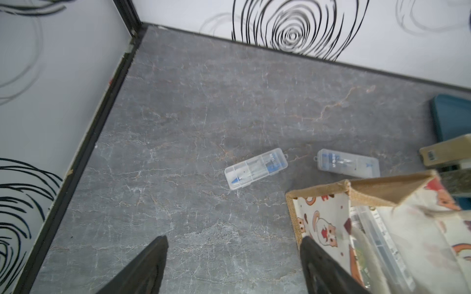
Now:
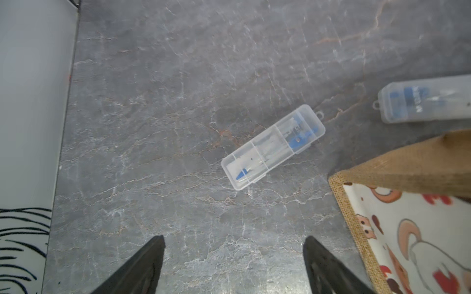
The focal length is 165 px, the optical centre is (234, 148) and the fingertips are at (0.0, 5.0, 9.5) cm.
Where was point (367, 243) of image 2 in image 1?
[301, 235]
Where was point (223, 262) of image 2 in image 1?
[212, 236]
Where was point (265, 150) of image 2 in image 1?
[253, 169]
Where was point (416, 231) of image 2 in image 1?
[318, 215]
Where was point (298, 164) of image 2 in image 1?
[270, 182]
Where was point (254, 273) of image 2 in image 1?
[232, 246]
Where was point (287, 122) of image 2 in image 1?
[267, 155]
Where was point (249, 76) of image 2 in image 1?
[249, 123]
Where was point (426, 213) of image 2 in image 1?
[320, 204]
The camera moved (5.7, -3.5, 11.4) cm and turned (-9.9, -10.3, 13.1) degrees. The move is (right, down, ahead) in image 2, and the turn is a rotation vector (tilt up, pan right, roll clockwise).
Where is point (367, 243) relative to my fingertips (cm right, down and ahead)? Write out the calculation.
In image 1: (301, 235)
Lens distortion: small
Without the rotation = (301, 235) rotated by (9.9, 10.3, -13.1) degrees = (349, 187)
Disparity in y = 187 - 243 = -56 px
Pixels from centre = 187 - 148 = 39 px
Depth = (focal length * move down - pixels from centre * move ahead) / disparity = (165 * (-3.5) - 39 * 11.4) / (-56) = (-577.5 - 444.6) / (-56) = -1022.1 / (-56) = 18.3 cm
Right of the camera ~ 14.8 cm
Down from the camera ~ 9.9 cm
Offset = (right, down, depth) - fingertips = (14.8, 9.9, 18.3) - (0.0, 5.0, 9.5) = (14.8, 4.9, 8.8) cm
Between the fingers? no
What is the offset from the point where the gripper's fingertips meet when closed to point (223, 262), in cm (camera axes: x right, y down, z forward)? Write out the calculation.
In image 1: (212, 236)
Lens distortion: small
Without the rotation = (212, 236) rotated by (9.9, 10.3, -13.1) degrees = (258, 202)
Disparity in y = 202 - 262 = -60 px
Pixels from centre = 202 - 148 = 54 px
Depth = (focal length * move down - pixels from centre * move ahead) / disparity = (165 * (-3.5) - 54 * 11.4) / (-60) = (-577.5 - 615.6) / (-60) = -1193.1 / (-60) = 19.9 cm
Right of the camera ~ -1.3 cm
Down from the camera ~ 12.9 cm
Offset = (right, down, depth) - fingertips = (-1.3, 12.9, 19.9) - (0.0, 5.0, 9.5) = (-1.3, 7.9, 10.4) cm
Between the fingers? no
